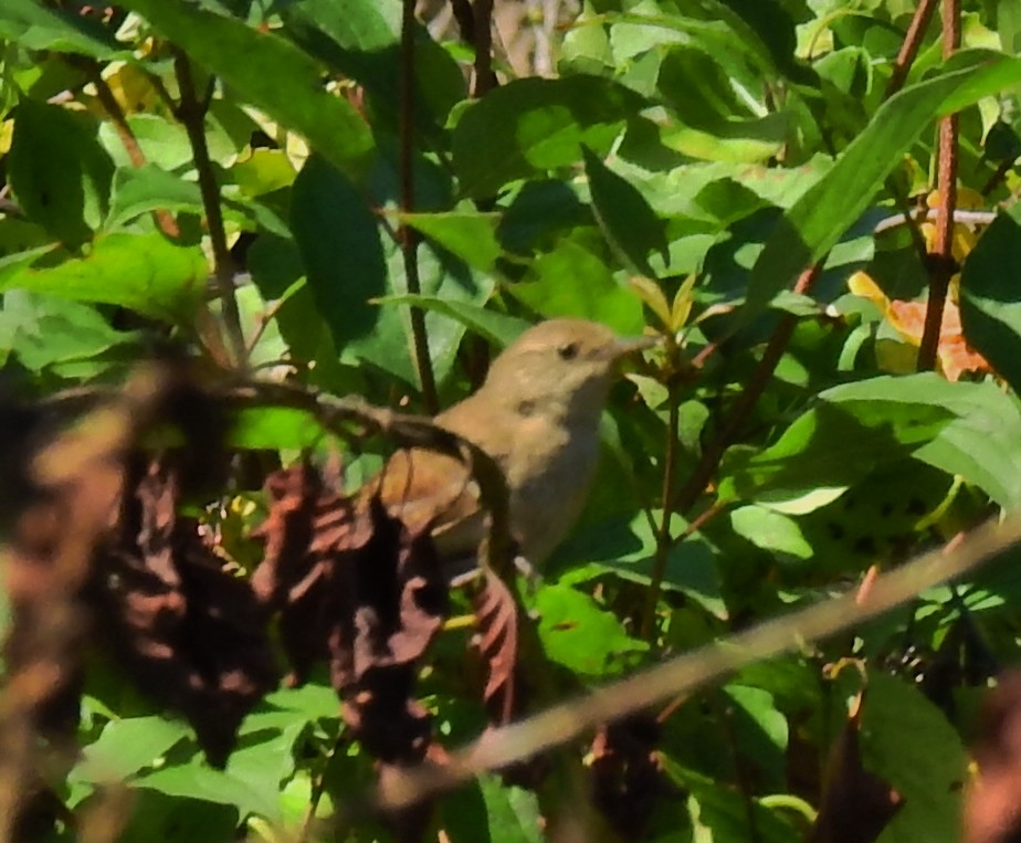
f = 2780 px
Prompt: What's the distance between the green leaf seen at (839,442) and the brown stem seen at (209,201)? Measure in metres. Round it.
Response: 0.14 metres.

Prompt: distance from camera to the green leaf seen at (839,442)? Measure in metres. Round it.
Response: 0.52 metres.

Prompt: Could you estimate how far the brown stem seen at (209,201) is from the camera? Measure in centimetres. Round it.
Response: 56 centimetres.

